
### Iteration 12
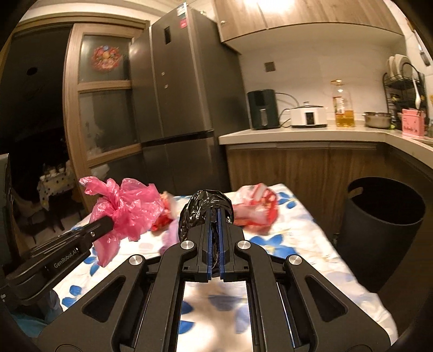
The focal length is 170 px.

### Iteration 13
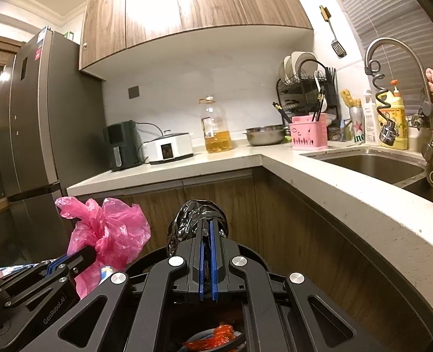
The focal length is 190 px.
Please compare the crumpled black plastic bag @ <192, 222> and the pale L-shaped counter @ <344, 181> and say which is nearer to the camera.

the crumpled black plastic bag

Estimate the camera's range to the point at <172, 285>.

~7.0 cm

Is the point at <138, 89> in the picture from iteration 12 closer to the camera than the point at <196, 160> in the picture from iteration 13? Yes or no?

no

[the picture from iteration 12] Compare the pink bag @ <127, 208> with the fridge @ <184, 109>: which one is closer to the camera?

the pink bag

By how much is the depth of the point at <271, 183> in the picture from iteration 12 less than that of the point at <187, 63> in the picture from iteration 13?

23.1 cm

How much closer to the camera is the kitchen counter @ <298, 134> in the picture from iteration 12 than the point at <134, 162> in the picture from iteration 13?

32.6 cm

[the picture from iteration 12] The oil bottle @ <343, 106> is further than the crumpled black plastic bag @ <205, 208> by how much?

~64.4 cm

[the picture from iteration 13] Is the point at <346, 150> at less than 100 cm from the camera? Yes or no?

yes

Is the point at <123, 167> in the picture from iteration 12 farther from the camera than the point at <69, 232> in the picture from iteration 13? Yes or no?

yes

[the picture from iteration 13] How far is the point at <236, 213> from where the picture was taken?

~79.0 cm

